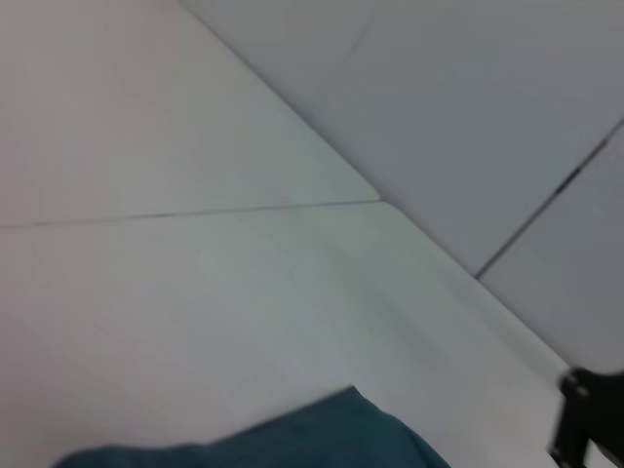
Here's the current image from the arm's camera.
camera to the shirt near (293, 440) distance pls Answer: ~399 mm
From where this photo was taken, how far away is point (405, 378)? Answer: ~538 mm
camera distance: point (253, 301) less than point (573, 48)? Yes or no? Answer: yes
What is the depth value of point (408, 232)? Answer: ~847 mm
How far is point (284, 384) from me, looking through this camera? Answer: ~439 mm
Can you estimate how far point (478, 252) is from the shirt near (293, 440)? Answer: ~530 mm
